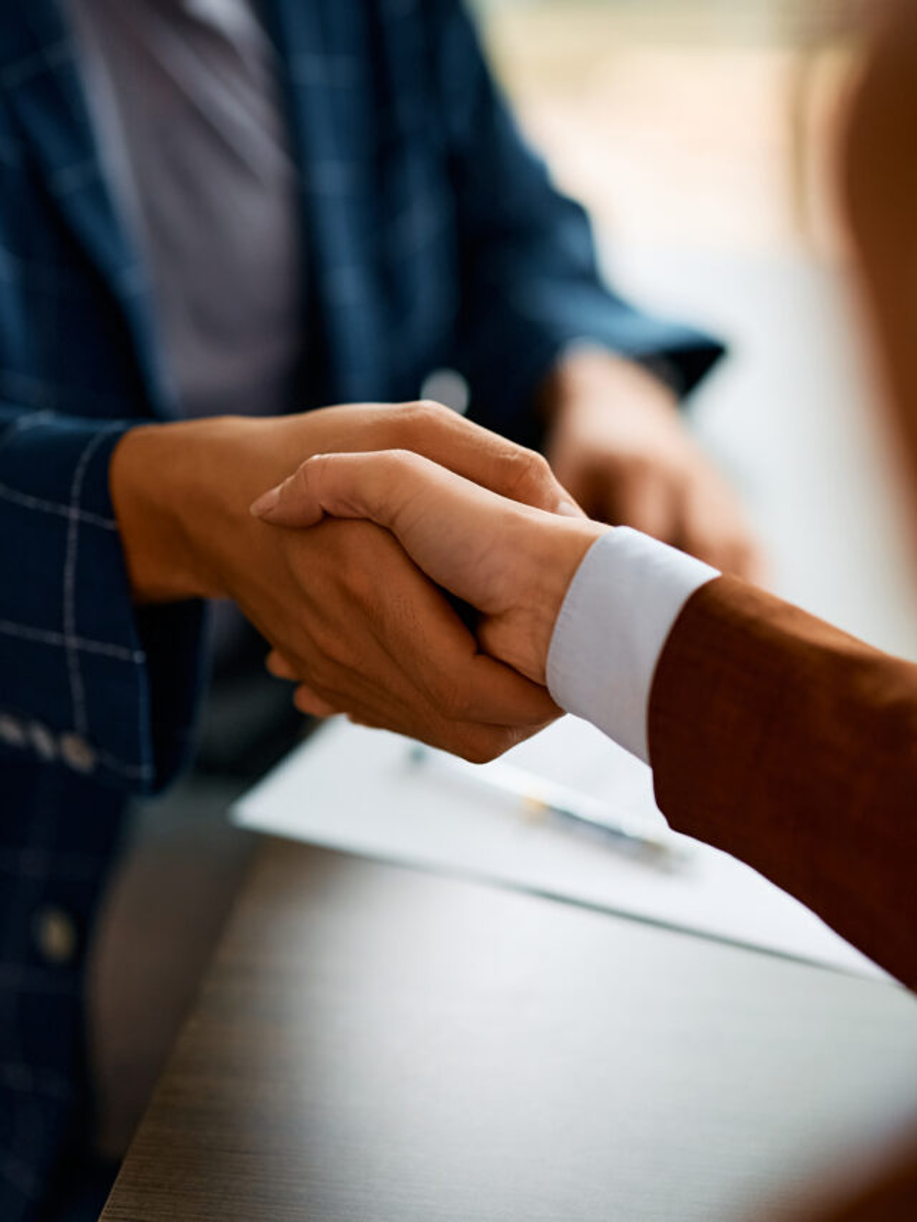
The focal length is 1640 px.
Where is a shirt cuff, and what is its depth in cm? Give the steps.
Location: (619, 632)
Edges: (593, 724), (645, 535)
Apparent span = √((645 − 593)² + (724 − 535)²) = 196 px
Real span ≈ 6.8 cm
Distance from the camera = focal length × real span ÷ apparent span = 1640 × 6.8 ÷ 196 = 56.9 cm
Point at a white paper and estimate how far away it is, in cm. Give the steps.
Location: (526, 850)
Edges: (268, 775), (881, 976)
Apparent span = √((881 − 268)² + (976 − 775)²) = 645 px
Real span ≈ 27.5 cm
Distance from the camera = focal length × real span ÷ apparent span = 1640 × 27.5 ÷ 645 = 69.9 cm
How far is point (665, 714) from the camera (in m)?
0.547
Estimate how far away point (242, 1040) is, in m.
0.602
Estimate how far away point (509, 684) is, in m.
0.599
